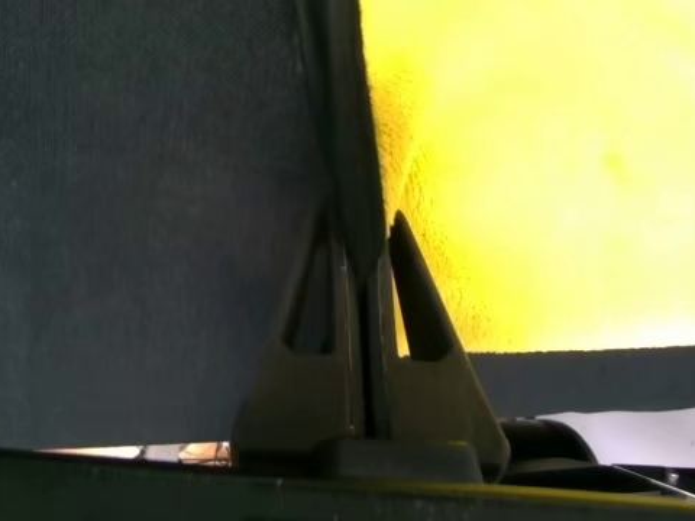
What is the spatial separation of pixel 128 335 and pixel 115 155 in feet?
0.290

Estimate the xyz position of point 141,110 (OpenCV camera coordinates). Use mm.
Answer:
(-85, -62, 184)

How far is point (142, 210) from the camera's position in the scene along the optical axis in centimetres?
19.9

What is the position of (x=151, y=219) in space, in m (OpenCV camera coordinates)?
(-0.088, -0.019, 0.202)

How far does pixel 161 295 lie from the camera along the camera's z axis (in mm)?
218

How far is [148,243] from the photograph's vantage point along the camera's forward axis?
206 millimetres

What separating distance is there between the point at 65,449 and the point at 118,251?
121 millimetres

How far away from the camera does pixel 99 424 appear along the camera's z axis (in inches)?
9.27

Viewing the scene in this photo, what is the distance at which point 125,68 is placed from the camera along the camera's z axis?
0.578 ft

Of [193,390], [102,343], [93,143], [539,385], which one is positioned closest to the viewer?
[93,143]

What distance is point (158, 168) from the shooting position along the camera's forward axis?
0.639ft

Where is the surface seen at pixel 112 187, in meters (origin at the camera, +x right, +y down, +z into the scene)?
(-0.101, -0.032, 0.192)

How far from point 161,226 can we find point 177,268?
22 mm

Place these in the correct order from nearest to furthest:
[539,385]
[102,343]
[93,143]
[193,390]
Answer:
[93,143] → [102,343] → [193,390] → [539,385]

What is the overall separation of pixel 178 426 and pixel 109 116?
166 mm

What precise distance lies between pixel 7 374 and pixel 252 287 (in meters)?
0.126

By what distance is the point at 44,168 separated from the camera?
181 millimetres

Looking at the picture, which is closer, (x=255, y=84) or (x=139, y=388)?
(x=255, y=84)

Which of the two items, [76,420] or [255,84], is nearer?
[255,84]

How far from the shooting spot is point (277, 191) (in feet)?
0.704

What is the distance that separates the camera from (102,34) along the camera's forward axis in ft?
0.555
